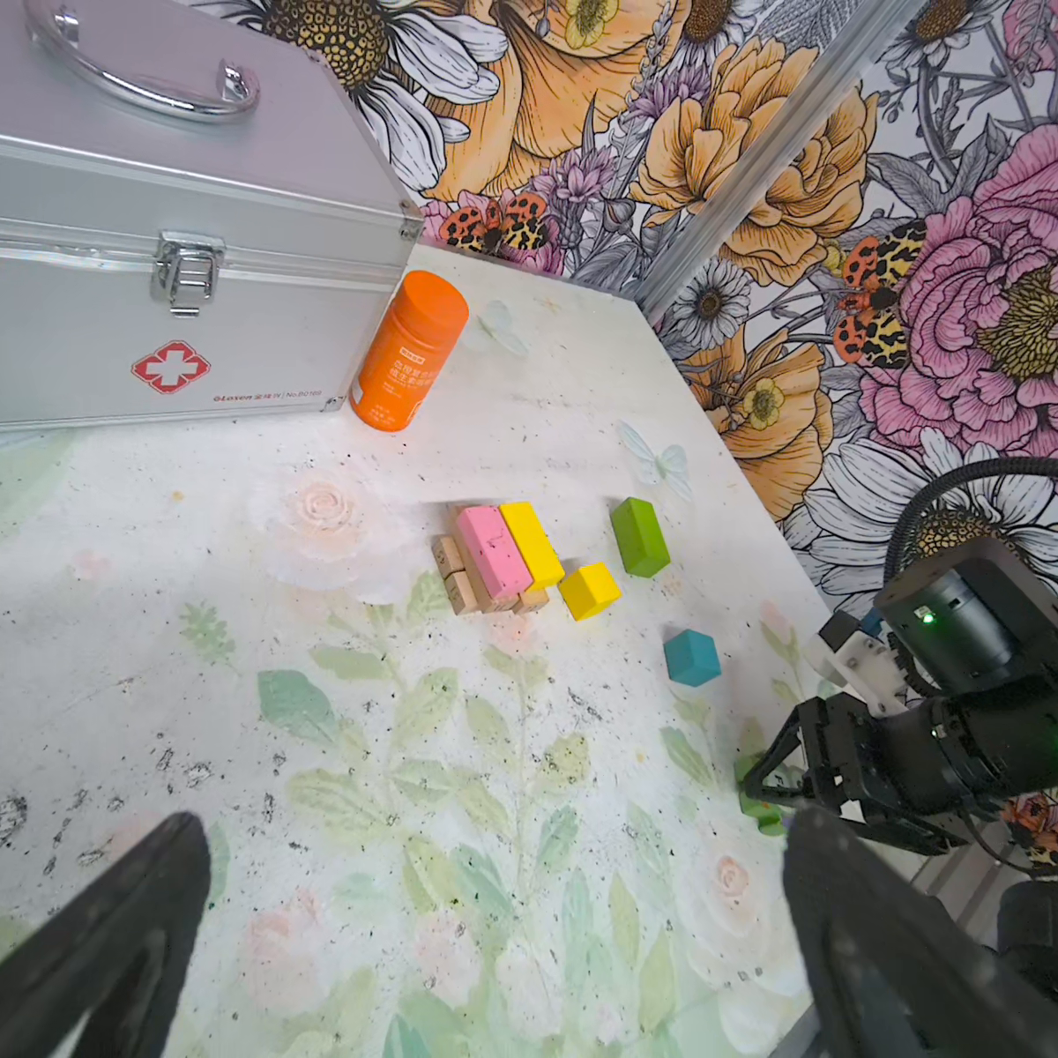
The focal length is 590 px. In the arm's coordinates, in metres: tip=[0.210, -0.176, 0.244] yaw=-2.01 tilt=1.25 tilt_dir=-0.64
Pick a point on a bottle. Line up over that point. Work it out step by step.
Bottle: pixel (425, 317)
Going straight down, the gripper lands at: (212, 995)
Error right in the image ≈ 0.018 m
Error up in the image ≈ 0.331 m
Image right, in the arm's axes = (cos(yaw), sin(yaw)) = (cos(-2.01), sin(-2.01)) = (-0.425, -0.905)
Image up, in the arm's axes = (-sin(yaw), cos(yaw)) = (0.905, -0.425)
Move = error right × image right + error up × image up = 0.018 × (-0.425, -0.905) + 0.331 × (0.905, -0.425) = (0.292, -0.157) m
Target = tip + move = (0.210, -0.176) + (0.292, -0.157) = (0.502, -0.333) m
Length of the move = √(0.292² + (-0.157)²) = 0.332 m
Lined up before moving (within 0.02 m)? 0.332 ≥ 0.02, so no
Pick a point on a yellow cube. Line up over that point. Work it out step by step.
Yellow cube: pixel (525, 526)
Going straight down, the gripper lands at: (212, 995)
Error right in the image ≈ 0.132 m
Error up in the image ≈ 0.253 m
Image right, in the arm's axes = (cos(yaw), sin(yaw)) = (cos(-2.01), sin(-2.01)) = (-0.425, -0.905)
Image up, in the arm's axes = (-sin(yaw), cos(yaw)) = (0.905, -0.425)
Move = error right × image right + error up × image up = 0.132 × (-0.425, -0.905) + 0.253 × (0.905, -0.425) = (0.173, -0.227) m
Target = tip + move = (0.210, -0.176) + (0.173, -0.227) = (0.383, -0.403) m
Length of the move = √(0.173² + (-0.227)²) = 0.285 m
Lined up before moving (within 0.02 m)? 0.285 ≥ 0.02, so no
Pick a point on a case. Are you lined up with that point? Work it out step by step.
Case: pixel (119, 222)
Going straight down, the gripper lands at: (212, 995)
Error right in the image ≈ -0.136 m
Error up in the image ≈ 0.242 m
Image right, in the arm's axes = (cos(yaw), sin(yaw)) = (cos(-2.01), sin(-2.01)) = (-0.425, -0.905)
Image up, in the arm's axes = (-sin(yaw), cos(yaw)) = (0.905, -0.425)
Move = error right × image right + error up × image up = -0.136 × (-0.425, -0.905) + 0.242 × (0.905, -0.425) = (0.277, 0.020) m
Target = tip + move = (0.210, -0.176) + (0.277, 0.020) = (0.487, -0.156) m
Length of the move = √(0.277² + 0.020²) = 0.278 m
Lined up (within 0.02 m)? 0.278 ≥ 0.02, so no
